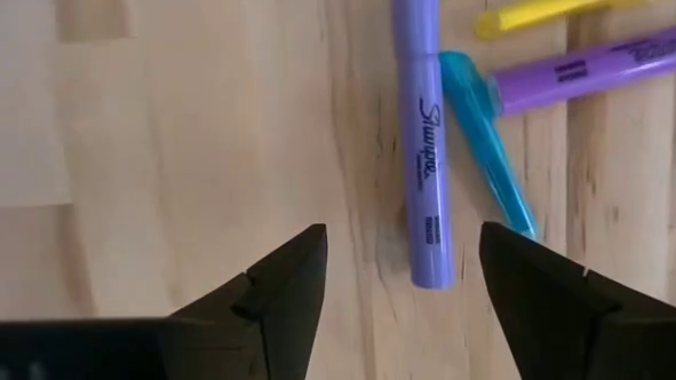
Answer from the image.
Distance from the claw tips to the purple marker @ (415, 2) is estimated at 9 cm.
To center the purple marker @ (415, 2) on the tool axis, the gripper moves 1 cm right and 7 cm up.
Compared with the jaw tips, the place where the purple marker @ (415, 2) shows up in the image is higher.
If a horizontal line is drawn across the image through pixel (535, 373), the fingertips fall above it.
